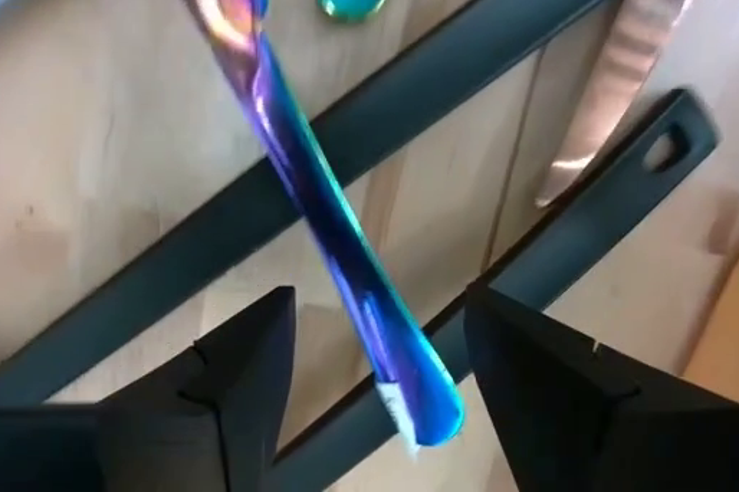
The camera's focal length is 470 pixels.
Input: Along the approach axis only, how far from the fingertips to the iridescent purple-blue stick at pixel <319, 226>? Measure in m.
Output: 0.031 m
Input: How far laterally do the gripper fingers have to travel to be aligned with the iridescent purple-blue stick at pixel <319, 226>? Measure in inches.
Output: Left: 0.7 in
